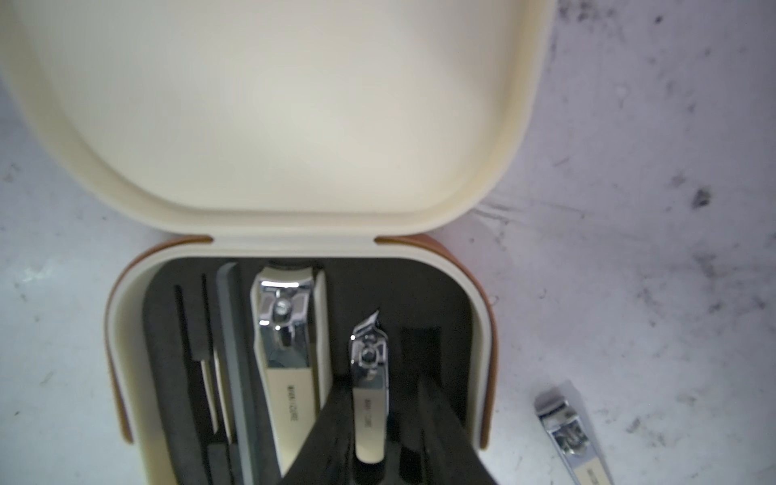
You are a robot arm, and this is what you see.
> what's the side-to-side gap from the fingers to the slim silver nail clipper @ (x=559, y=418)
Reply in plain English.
Laterally, the slim silver nail clipper @ (x=559, y=418) lies away from the gripper tips by 6.5 cm to the right.
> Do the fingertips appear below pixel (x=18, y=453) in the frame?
No.
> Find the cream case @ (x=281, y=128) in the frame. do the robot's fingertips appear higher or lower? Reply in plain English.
In the frame, the robot's fingertips appear lower than the cream case @ (x=281, y=128).
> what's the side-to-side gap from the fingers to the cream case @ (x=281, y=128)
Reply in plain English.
Laterally, the cream case lies away from the gripper tips by 2.4 cm to the left.
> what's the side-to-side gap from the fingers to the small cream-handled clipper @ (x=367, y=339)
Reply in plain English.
Laterally, the small cream-handled clipper @ (x=367, y=339) lies away from the gripper tips by 0.5 cm to the left.
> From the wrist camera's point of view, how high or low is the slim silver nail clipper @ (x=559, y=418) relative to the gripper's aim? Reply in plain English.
In the gripper's frame, the slim silver nail clipper @ (x=559, y=418) sits relative to its pointing line, up or down, at 1.3 cm down.
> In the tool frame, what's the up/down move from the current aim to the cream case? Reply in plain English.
Aligning the fingers with the cream case, as seen in the wrist camera, takes a vertical move of 8.1 cm up.
